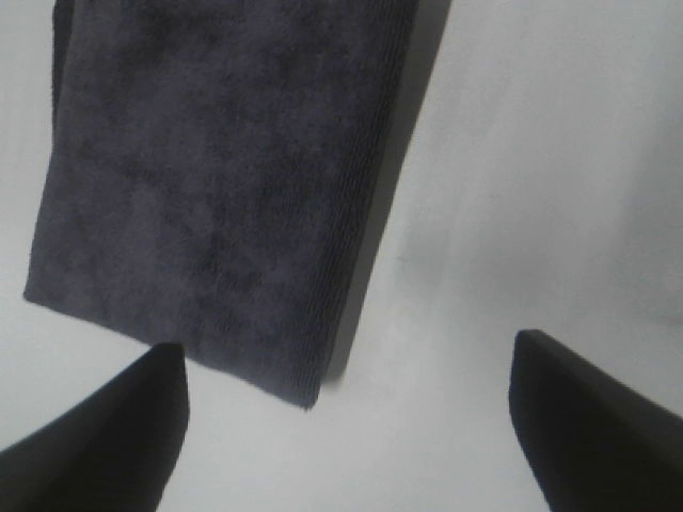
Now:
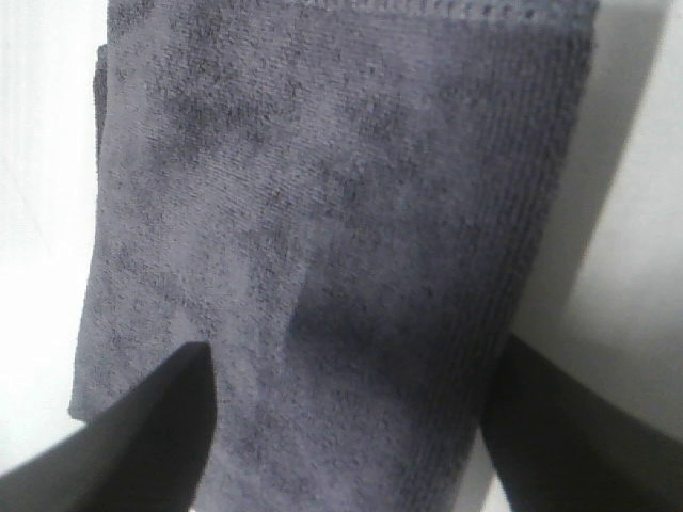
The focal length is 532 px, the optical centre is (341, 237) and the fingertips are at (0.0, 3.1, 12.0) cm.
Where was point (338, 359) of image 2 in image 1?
[276, 181]
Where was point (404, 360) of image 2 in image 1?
[325, 163]
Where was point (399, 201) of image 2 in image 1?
[318, 65]
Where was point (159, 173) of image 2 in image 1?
[126, 72]
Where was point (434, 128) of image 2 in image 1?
[341, 12]
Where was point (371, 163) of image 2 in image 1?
[300, 43]
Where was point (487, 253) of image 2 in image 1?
[373, 83]
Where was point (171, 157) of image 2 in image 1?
[138, 58]
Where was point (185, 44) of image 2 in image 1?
out of view
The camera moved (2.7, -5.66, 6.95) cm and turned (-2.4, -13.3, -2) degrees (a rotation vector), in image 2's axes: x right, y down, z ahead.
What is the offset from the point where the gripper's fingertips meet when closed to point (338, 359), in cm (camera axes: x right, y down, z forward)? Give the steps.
Match in image 1: (276, 181)
Lens distortion: small
Corrected for the turn = (276, 181) rotated by (2.4, 13.3, 2) degrees = (402, 158)
Disparity in y = 158 − 359 = -201 px
Pixels from centre = 158 − 237 = -79 px
Depth = (focal length × move down − pixels from centre × move ahead) ÷ disparity = (532 × (-5.66) − (-79) × 6.95) ÷ (-201) = (-3011.12 − (-549.05)) ÷ (-201) = -2462.07 ÷ (-201) = 12.2 cm
Right of the camera = (x − centre x) × depth ÷ focal length = (338 − 341) × 12.2 ÷ 532 = -0.1 cm
Down from the camera = (y − centre y) × depth ÷ focal length = (359 − 237) × 12.2 ÷ 532 = 2.8 cm
Offset = (right, down, depth) − fingertips = (-0.1, 2.8, 12.2) − (0.0, 3.1, 12.0) = (-0.1, -0.3, 0.2) cm
Between the fingers? yes
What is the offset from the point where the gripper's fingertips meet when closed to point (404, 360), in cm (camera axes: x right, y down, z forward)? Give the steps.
Match in image 1: (325, 163)
Lens distortion: small
Corrected for the turn = (325, 163) rotated by (2.4, 13.3, 2) degrees = (453, 140)
Disparity in y = 140 − 360 = -220 px
Pixels from centre = 140 − 237 = -97 px
Depth = (focal length × move down − pixels from centre × move ahead) ÷ disparity = (532 × (-5.66) − (-97) × 6.95) ÷ (-220) = (-3011.12 − (-674.15)) ÷ (-220) = -2336.97 ÷ (-220) = 10.6 cm
Right of the camera = (x − centre x) × depth ÷ focal length = (404 − 341) × 10.6 ÷ 532 = 1.3 cm
Down from the camera = (y − centre y) × depth ÷ focal length = (360 − 237) × 10.6 ÷ 532 = 2.5 cm
Offset = (right, down, depth) − fingertips = (1.3, 2.5, 10.6) − (0.0, 3.1, 12.0) = (1.3, -0.6, -1.4) cm
Between the fingers? maybe
